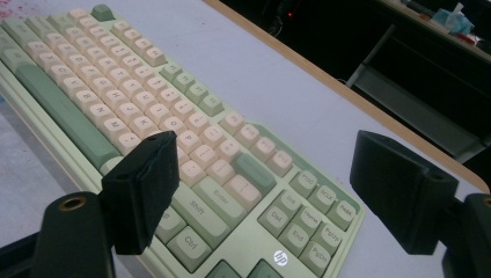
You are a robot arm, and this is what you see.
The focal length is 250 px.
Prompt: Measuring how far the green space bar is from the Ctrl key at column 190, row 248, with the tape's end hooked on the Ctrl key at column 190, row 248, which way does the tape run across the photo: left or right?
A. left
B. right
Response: A

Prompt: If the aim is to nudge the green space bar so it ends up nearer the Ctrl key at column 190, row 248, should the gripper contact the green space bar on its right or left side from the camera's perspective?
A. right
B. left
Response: B

